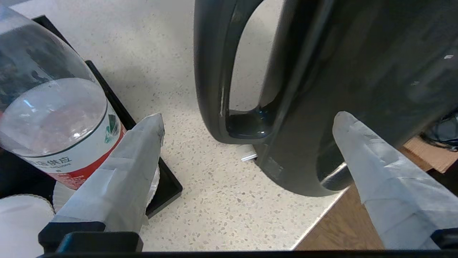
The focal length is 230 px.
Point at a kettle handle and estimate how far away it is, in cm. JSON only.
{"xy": [237, 127], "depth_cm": 18.3}
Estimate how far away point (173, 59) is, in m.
0.367
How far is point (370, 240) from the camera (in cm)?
105.3
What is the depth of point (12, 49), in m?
0.106
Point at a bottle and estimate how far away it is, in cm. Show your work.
Location: (62, 131)
Endpoints: (8, 150), (74, 51)
Size in the image = √((74 − 8)² + (150 − 51)²) = 119 px
Actual size ≈ 6.7 cm
Depth = focal length × actual size / size in the image = 230 × 6.7 / 119 = 12.9 cm
